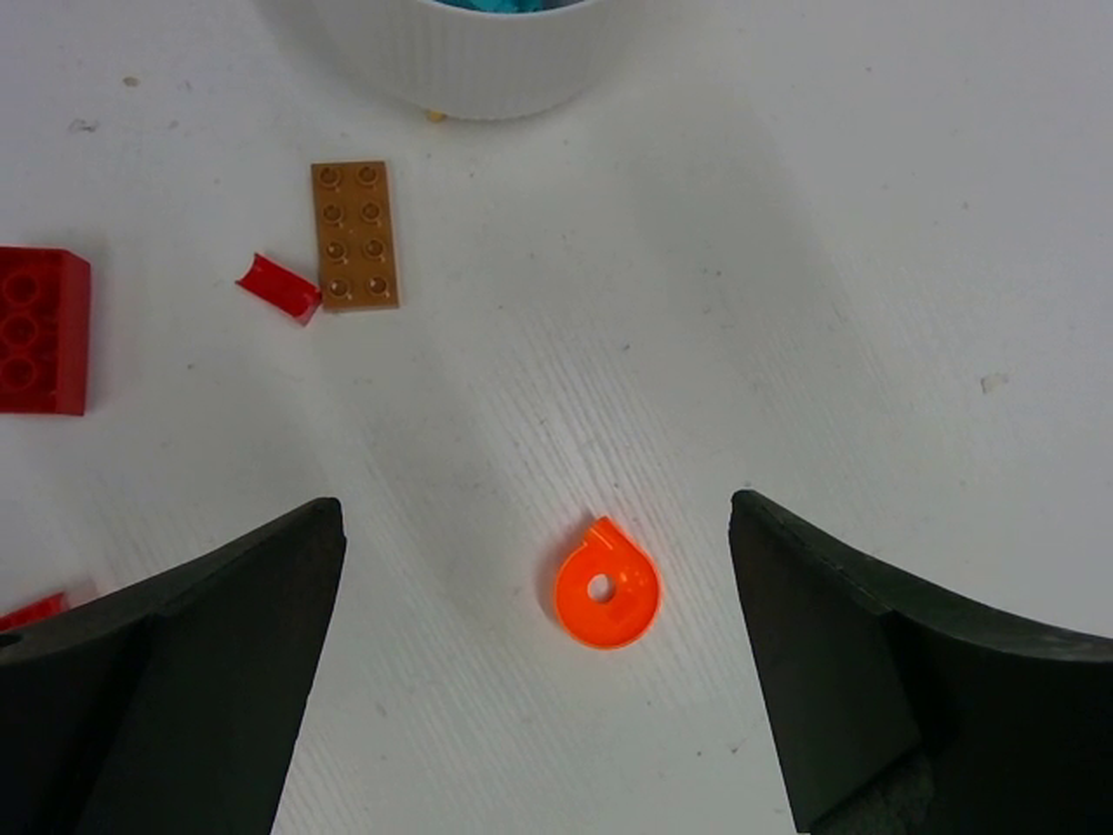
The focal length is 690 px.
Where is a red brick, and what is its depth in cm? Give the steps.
Pixel: (39, 331)
Opposite edges: (46, 249), (46, 413)
Size in pixels = 413 - 249 = 164 px
Actual size ≈ 6.3 cm
Depth = focal length · actual size / size in pixels = 690 · 6.3 / 164 = 26.5 cm
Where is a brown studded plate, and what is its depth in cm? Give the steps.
Pixel: (355, 235)
Opposite edges: (349, 162), (360, 308)
Size in pixels = √((360 - 349)² + (308 - 162)²) = 146 px
Actual size ≈ 6.4 cm
Depth = focal length · actual size / size in pixels = 690 · 6.4 / 146 = 30.2 cm
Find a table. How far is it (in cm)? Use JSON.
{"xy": [870, 261], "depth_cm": 34.4}
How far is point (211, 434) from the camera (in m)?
0.29
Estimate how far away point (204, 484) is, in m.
0.29
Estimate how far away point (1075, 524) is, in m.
0.36
